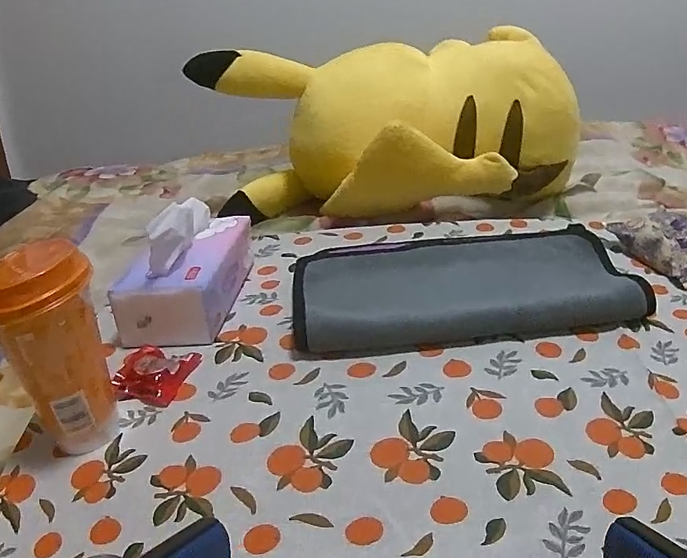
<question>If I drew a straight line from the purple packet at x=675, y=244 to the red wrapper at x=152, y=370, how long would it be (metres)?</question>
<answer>~0.508 m.</answer>
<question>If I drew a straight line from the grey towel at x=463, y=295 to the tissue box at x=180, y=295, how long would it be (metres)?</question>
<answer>~0.234 m.</answer>
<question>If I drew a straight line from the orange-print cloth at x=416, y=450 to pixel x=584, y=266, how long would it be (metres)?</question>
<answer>~0.285 m.</answer>
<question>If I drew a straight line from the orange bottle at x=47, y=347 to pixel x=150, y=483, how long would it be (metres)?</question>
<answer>~0.109 m.</answer>
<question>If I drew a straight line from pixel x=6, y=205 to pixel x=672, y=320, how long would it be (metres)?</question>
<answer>~0.937 m.</answer>
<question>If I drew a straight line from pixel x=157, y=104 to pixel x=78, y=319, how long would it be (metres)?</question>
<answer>~1.607 m.</answer>
